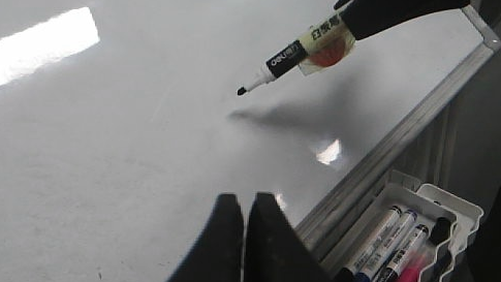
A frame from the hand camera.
Input: How far left/right, up/down and in/out from the fingertips is the marker at (343, 277)? (Unit: cm) Spell it out.
Output: right ten centimetres, then down twenty-nine centimetres, then forward thirty-two centimetres
